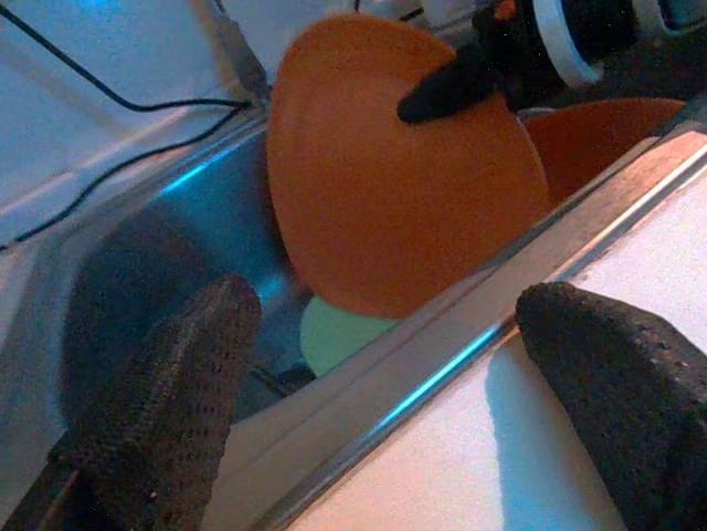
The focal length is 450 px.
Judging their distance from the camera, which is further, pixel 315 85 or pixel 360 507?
pixel 315 85

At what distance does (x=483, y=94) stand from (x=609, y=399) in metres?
0.202

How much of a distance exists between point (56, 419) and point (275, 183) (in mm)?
228

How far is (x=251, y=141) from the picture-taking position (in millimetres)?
436

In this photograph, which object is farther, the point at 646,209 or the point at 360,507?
the point at 646,209

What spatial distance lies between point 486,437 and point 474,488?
1.2 centimetres

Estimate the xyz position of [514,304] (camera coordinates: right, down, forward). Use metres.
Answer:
(0.044, 0.010, 0.125)

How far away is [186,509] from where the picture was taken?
68 mm

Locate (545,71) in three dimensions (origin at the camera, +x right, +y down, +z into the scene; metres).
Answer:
(0.085, -0.090, 0.199)

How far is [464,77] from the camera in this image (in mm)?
231

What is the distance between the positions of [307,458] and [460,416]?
1.57 inches

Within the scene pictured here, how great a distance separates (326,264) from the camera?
0.367 metres

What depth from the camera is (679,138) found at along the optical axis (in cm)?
15.6

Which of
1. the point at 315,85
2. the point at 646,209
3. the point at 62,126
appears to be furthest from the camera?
the point at 62,126

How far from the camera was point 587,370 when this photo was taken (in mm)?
79

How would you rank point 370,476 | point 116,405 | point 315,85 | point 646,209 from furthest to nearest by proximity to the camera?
point 315,85 → point 646,209 → point 370,476 → point 116,405

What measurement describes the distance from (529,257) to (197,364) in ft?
0.339

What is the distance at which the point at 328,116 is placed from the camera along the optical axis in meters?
0.319

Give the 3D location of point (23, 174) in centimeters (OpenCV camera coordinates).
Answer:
(-31.1, -8.9, 40.9)

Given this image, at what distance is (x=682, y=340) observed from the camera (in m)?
0.067

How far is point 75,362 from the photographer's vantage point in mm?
251

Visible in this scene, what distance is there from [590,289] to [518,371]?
0.034m

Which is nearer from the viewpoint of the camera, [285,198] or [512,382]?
[512,382]
